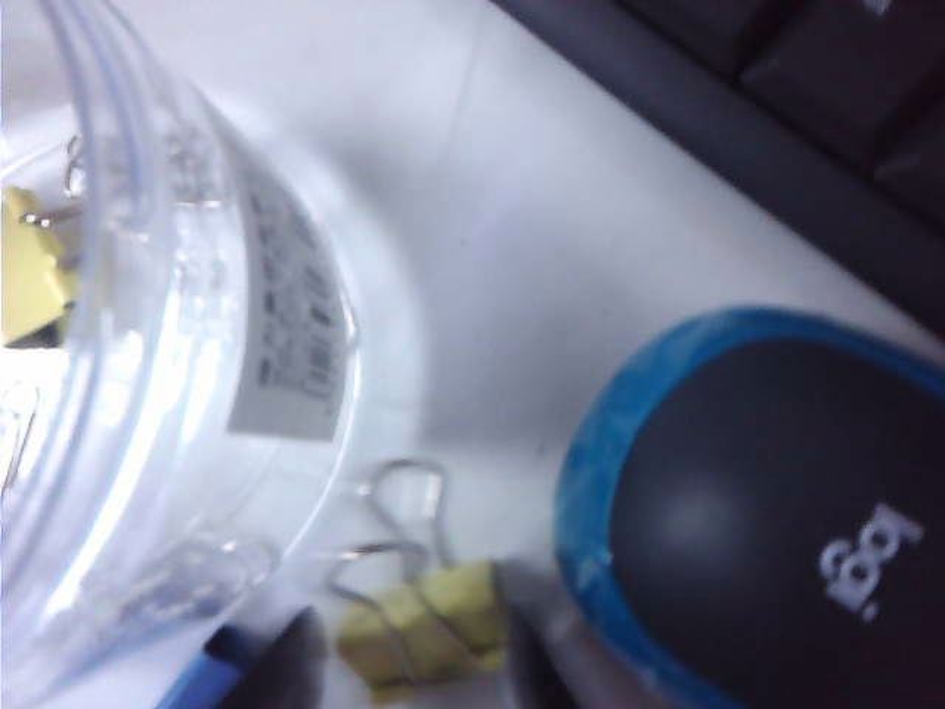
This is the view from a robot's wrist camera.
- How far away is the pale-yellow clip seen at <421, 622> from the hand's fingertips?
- approx 0.015 m
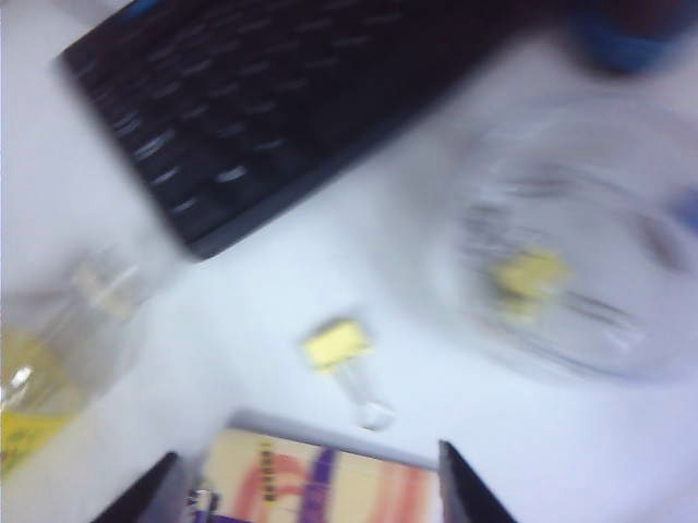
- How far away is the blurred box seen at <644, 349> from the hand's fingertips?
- approx 0.175 m
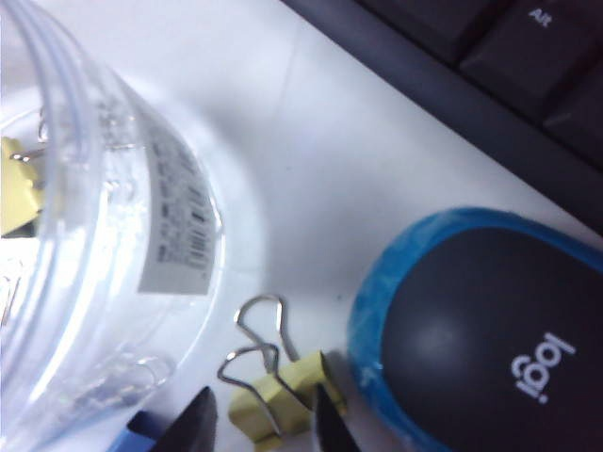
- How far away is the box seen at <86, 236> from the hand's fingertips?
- approx 0.052 m
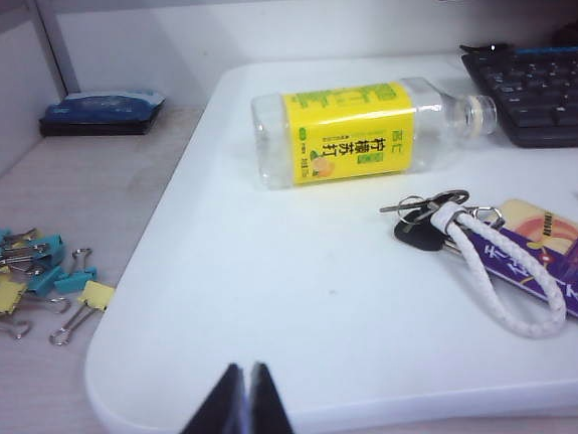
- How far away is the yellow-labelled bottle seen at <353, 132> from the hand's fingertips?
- approx 0.228 m
